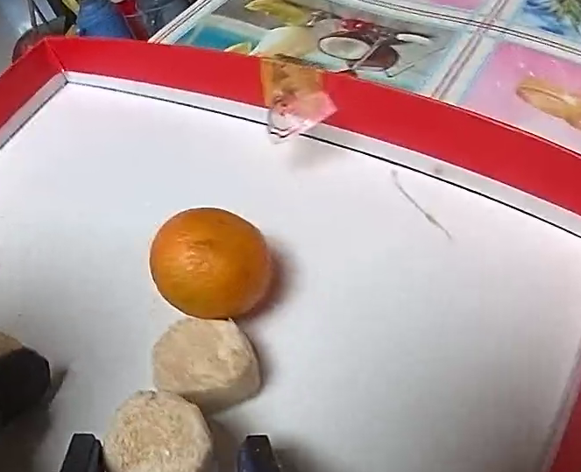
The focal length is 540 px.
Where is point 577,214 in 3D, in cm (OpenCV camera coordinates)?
(8.8, -0.9, 14.9)

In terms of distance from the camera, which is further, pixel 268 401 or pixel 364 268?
pixel 364 268

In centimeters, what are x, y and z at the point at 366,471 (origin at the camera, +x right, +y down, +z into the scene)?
(2.0, 5.5, 12.0)

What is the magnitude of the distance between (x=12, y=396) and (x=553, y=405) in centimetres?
14.2

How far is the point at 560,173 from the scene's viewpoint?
145 mm

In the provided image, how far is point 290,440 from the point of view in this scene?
12.7cm

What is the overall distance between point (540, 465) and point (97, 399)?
120 millimetres

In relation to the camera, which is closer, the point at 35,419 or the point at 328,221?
the point at 35,419

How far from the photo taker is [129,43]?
0.212 metres

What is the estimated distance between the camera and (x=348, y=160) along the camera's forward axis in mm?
184

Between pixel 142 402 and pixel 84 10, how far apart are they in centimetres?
159.2

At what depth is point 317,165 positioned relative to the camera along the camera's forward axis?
7.29 inches

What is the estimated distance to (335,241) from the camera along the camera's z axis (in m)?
0.164

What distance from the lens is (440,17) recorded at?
248 mm

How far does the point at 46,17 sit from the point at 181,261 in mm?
2316

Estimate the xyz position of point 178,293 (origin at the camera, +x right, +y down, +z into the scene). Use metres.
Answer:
(-0.028, 0.015, 0.133)

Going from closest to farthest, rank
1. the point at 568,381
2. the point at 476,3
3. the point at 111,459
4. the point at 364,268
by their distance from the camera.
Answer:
the point at 111,459 < the point at 568,381 < the point at 364,268 < the point at 476,3

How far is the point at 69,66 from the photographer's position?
0.240 metres

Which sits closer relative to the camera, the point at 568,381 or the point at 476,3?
the point at 568,381

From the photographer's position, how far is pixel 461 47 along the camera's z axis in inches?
8.99

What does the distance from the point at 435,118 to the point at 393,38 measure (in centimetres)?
9.9

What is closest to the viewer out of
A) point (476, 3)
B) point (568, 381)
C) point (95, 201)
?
point (568, 381)

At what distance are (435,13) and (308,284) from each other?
17.3 centimetres
